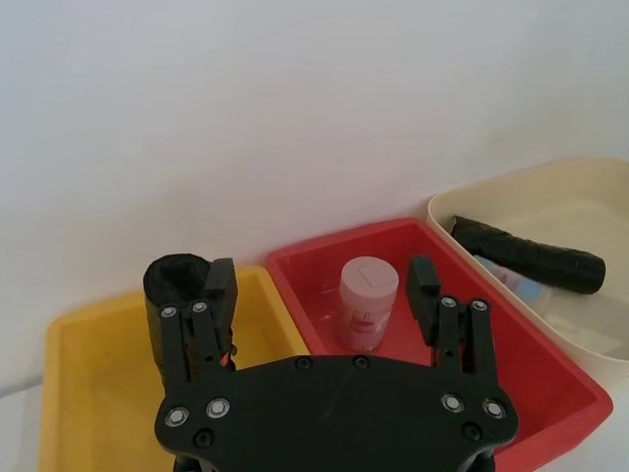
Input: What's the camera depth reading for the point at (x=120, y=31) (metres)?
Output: I'd estimate 0.229m.
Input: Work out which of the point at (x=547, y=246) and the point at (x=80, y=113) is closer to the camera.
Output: The point at (x=80, y=113) is closer.
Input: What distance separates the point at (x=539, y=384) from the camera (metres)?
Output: It's 0.328m away.
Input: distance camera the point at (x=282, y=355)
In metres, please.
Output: Maybe 0.343m.
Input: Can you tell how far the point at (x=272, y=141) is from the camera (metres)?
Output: 0.321m, roughly.
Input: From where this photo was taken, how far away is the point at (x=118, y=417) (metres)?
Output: Around 0.322m.
